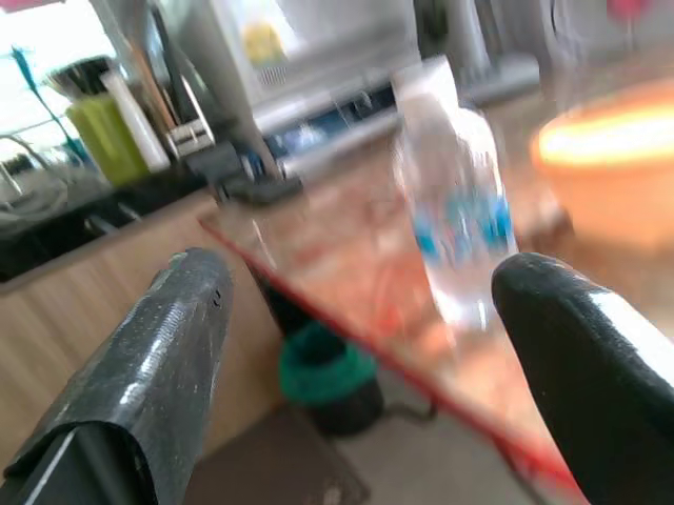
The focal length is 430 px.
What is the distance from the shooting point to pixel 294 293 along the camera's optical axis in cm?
37.4

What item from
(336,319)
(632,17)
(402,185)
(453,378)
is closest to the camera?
(453,378)

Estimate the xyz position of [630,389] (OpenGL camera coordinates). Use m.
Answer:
(0.041, -0.020, -0.061)

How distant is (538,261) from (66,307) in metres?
1.137

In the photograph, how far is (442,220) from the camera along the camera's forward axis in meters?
0.237

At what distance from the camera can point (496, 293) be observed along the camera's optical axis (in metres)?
0.102

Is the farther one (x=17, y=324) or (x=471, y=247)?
(x=17, y=324)

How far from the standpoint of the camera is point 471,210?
229 millimetres

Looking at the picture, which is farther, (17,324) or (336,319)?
(17,324)

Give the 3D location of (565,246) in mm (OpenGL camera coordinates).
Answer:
(146, 3, -279)

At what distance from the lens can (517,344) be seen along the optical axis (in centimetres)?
9.3

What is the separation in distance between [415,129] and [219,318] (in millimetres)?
176

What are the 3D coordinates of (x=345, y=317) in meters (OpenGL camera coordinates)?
(0.003, -0.046, -0.302)

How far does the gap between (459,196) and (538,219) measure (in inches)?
5.24

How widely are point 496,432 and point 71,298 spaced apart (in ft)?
3.491

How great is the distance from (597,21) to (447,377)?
3.131 feet

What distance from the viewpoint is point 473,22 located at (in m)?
0.963

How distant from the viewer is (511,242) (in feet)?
0.801

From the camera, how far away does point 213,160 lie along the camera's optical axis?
42.34 inches

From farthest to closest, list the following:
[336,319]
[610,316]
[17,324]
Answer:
[17,324] > [336,319] > [610,316]

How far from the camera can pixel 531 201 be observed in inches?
14.10

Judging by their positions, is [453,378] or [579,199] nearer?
[453,378]

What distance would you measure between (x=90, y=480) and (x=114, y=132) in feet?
4.025
